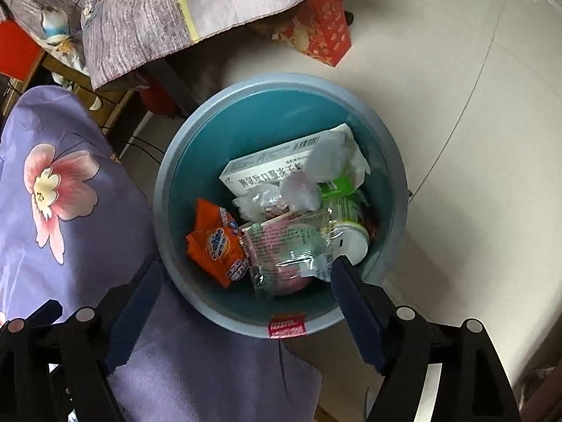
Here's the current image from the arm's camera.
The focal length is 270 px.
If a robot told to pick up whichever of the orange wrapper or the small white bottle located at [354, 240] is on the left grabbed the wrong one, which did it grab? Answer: the small white bottle
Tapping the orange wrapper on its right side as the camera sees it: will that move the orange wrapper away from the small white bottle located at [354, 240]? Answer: yes
